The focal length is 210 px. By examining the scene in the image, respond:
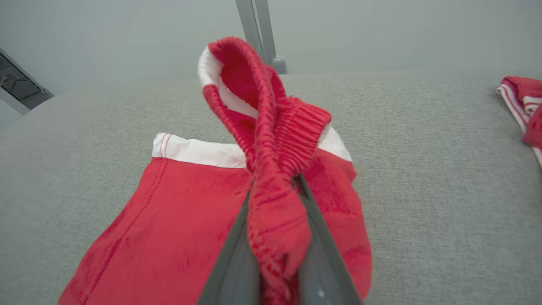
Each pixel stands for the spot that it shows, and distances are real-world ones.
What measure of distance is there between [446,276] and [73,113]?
21.06 inches

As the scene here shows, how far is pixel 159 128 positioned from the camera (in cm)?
27.5

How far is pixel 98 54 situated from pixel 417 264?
97.7 cm

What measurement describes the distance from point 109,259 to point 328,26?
60.7 centimetres

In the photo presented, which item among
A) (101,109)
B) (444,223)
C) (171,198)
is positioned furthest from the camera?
(101,109)

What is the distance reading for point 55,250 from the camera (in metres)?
0.191

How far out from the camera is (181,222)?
0.180 metres

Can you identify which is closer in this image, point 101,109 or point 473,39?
point 101,109

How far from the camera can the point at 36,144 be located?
12.49 inches

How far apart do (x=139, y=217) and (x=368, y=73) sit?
330 millimetres

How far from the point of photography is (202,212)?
18.1cm

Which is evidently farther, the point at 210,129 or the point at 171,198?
the point at 210,129

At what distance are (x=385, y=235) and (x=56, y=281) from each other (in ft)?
0.921

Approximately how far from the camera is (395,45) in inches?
20.83

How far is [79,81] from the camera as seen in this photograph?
815 mm

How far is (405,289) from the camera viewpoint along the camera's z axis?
0.132 meters

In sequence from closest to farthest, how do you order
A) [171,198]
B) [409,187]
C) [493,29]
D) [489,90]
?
[409,187] → [171,198] → [489,90] → [493,29]

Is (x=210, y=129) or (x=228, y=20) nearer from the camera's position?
(x=210, y=129)

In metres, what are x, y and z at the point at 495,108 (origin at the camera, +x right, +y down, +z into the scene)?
(0.241, -0.047, 0.212)

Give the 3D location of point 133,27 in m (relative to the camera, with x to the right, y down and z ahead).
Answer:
(-0.406, -0.371, 0.604)

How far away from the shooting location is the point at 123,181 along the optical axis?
22.6 cm

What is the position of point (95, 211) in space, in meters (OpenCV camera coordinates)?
(-0.178, 0.060, 0.209)

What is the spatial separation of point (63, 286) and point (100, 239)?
0.156 feet
